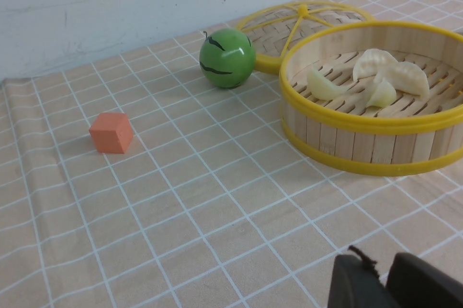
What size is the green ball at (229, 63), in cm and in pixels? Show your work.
Physical span ≈ 7.6 cm
Endpoints: (214, 32), (240, 84)
Span in the image = √((240 − 214)² + (84 − 32)²) = 58 px
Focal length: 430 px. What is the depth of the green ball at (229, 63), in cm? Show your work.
Depth = focal length × physical span / span in the image = 430 × 7.6 / 58 = 56.3 cm
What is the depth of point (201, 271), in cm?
38.3
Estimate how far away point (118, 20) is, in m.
0.717
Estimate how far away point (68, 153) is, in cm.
54.4
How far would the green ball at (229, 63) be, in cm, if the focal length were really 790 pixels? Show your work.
Depth = focal length × physical span / span in the image = 790 × 7.6 / 58 = 103.5 cm
